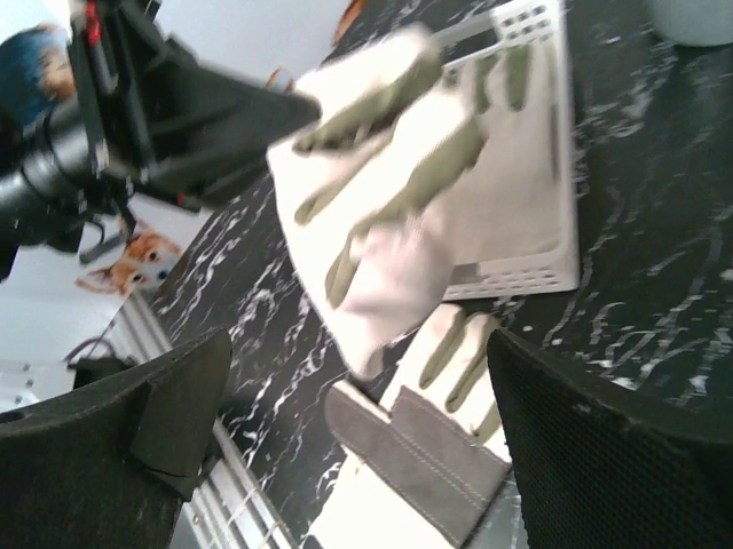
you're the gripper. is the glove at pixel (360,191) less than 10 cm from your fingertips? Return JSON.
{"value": true}
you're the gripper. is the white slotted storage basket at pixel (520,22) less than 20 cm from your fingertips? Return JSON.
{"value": false}
